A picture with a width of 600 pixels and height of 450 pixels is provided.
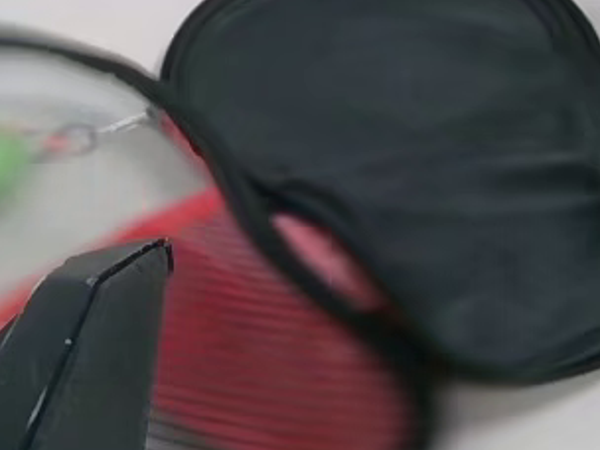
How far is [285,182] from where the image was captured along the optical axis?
281 millimetres

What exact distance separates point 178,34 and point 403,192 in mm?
144

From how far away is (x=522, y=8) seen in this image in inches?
13.83

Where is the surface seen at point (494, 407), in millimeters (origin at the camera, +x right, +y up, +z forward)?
(55, -52, 218)

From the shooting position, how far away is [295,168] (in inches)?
11.36

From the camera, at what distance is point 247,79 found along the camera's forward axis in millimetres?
330

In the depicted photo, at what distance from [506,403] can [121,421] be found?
0.160 metres

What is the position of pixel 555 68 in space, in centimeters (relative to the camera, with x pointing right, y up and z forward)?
(10.7, 6.6, 32.0)

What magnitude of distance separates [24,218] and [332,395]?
0.424 ft

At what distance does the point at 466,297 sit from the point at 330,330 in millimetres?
44

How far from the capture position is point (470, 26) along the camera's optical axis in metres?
0.346

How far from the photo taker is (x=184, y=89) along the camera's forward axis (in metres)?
0.325

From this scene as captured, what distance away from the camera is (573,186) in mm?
271

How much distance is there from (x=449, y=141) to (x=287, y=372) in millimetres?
115

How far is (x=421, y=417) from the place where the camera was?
0.218m

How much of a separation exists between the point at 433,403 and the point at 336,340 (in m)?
0.035

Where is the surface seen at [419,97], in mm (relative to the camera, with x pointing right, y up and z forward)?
(49, 52, 314)

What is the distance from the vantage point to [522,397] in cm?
22.0
